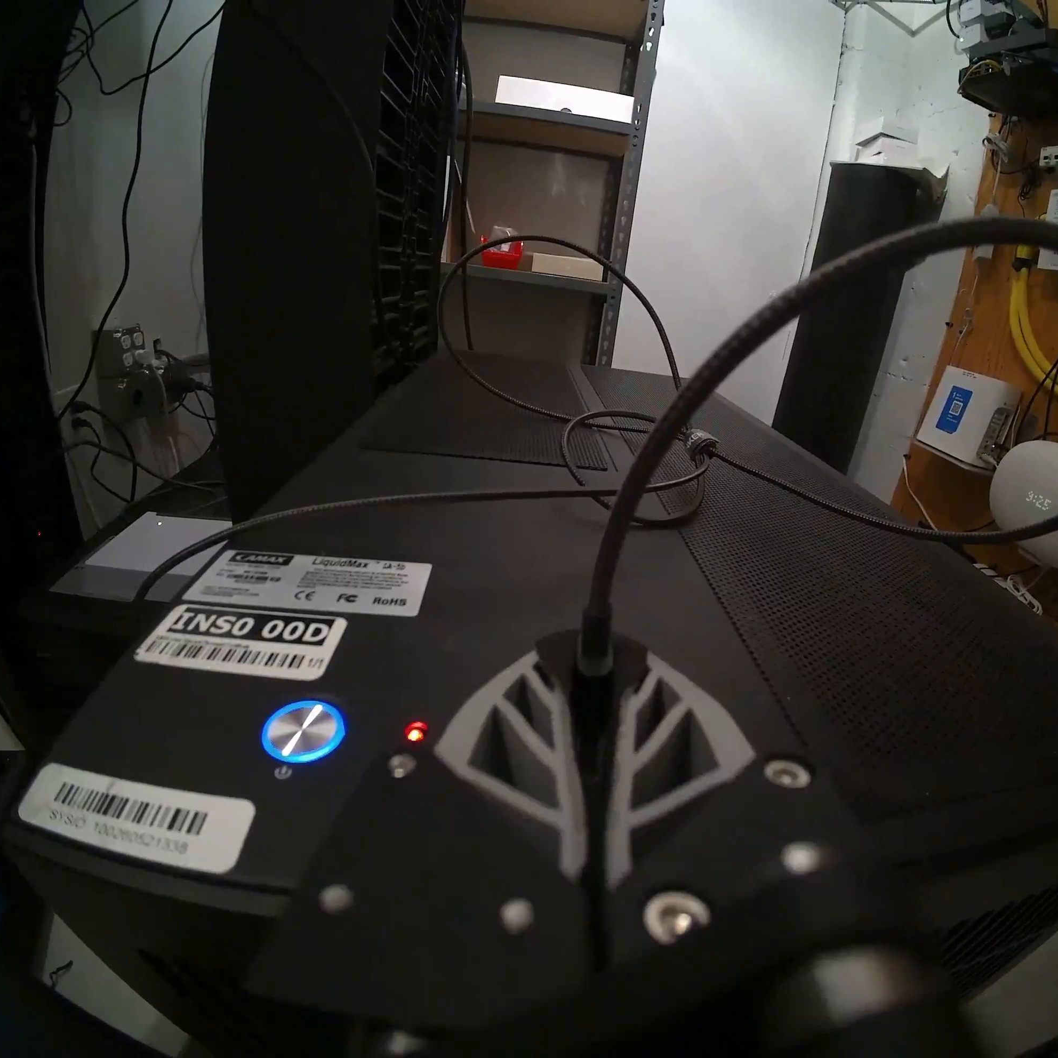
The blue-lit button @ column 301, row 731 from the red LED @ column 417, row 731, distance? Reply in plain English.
Straight line: 2.5 cm.
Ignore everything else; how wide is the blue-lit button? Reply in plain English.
1.8 cm
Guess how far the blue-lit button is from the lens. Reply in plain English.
10.6 cm or so.
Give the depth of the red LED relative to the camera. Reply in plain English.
Looks like 11.2 cm.
